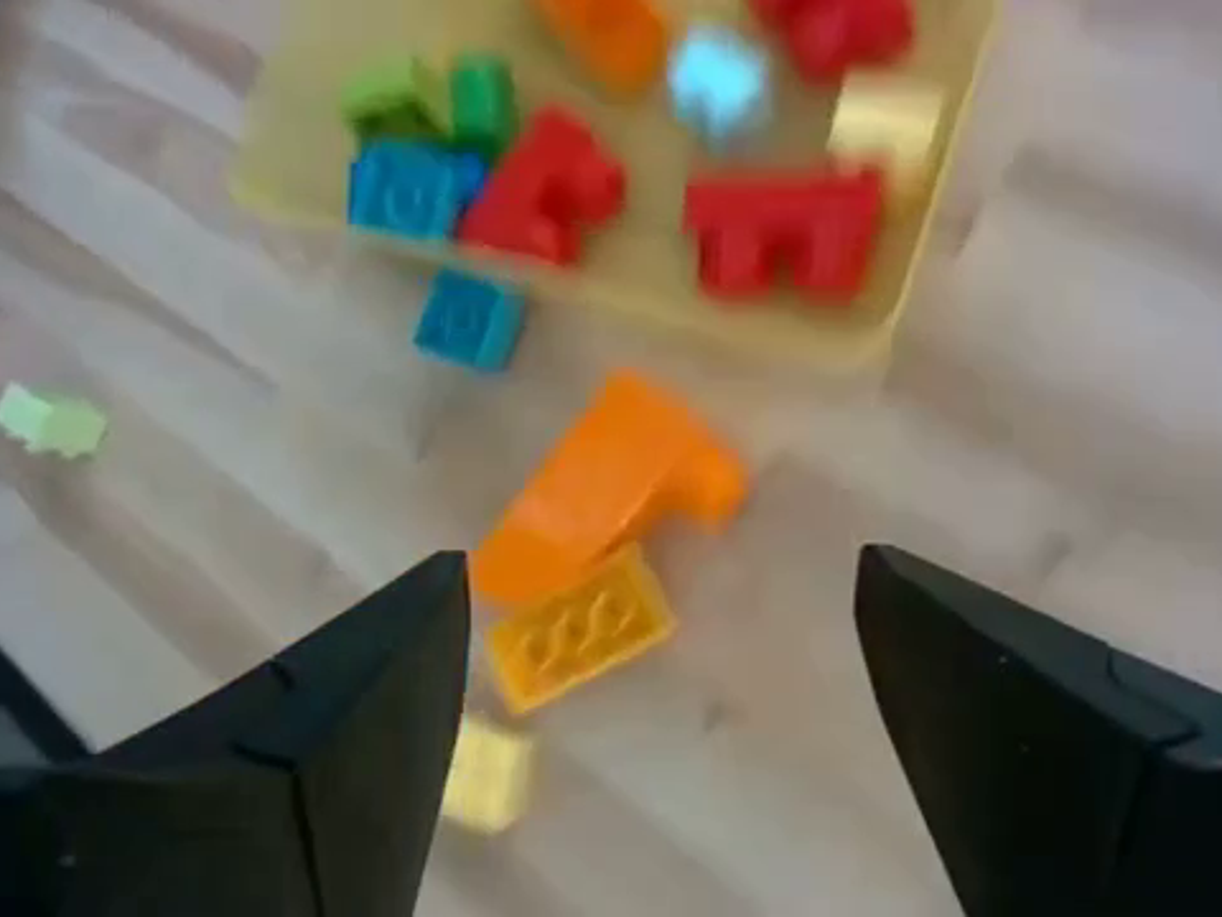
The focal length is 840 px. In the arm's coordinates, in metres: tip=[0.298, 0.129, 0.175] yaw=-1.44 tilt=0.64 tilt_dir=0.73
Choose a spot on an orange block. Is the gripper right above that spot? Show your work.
Orange block: at (607, 485)
Spot straight below the gripper: (850, 591)
Gap right in the picture ≈ -0.074 m
Gap up in the picture ≈ 0.035 m
Picture right, in the arm's axes = (cos(yaw), sin(yaw)) = (cos(-1.44), sin(-1.44)) = (0.130, -0.991)
Picture up, in the arm's axes = (-sin(yaw), cos(yaw)) = (0.991, 0.130)
Move = gap right × picture right + gap up × picture up = -0.074 × (0.130, -0.991) + 0.035 × (0.991, 0.130) = (0.025, 0.078) m
New position = tip + move = (0.298, 0.129) + (0.025, 0.078) = (0.323, 0.207) m
Length of the move = √(0.025² + 0.078²) = 0.082 m
Lined up (within 0.02 m)? 0.082 ≥ 0.02, so no
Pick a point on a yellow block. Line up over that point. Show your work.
Yellow block: at (584, 625)
Spot straight below the gripper: (850, 591)
Gap right in the picture ≈ -0.085 m
Gap up in the picture ≈ -0.012 m
Picture right, in the arm's axes = (cos(yaw), sin(yaw)) = (cos(-1.44), sin(-1.44)) = (0.130, -0.991)
Picture up, in the arm's axes = (-sin(yaw), cos(yaw)) = (0.991, 0.130)
Move = gap right × picture right + gap up × picture up = -0.085 × (0.130, -0.991) + (-0.012) × (0.991, 0.130) = (-0.023, 0.083) m
New position = tip + move = (0.298, 0.129) + (-0.023, 0.083) = (0.275, 0.212) m
Length of the move = √((-0.023)² + 0.083²) = 0.086 m
Already lined up (within 0.02 m)? 0.086 ≥ 0.02, so no
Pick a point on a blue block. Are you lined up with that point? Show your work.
Blue block: at (469, 322)
Spot straight below the gripper: (850, 591)
Gap right in the picture ≈ -0.135 m
Gap up in the picture ≈ 0.101 m
Picture right, in the arm's axes = (cos(yaw), sin(yaw)) = (cos(-1.44), sin(-1.44)) = (0.130, -0.991)
Picture up, in the arm's axes = (-sin(yaw), cos(yaw)) = (0.991, 0.130)
Move = gap right × picture right + gap up × picture up = -0.135 × (0.130, -0.991) + 0.101 × (0.991, 0.130) = (0.083, 0.147) m
New position = tip + move = (0.298, 0.129) + (0.083, 0.147) = (0.381, 0.276) m
Length of the move = √(0.083² + 0.147²) = 0.169 m
Lined up (within 0.02 m)? 0.169 ≥ 0.02, so no
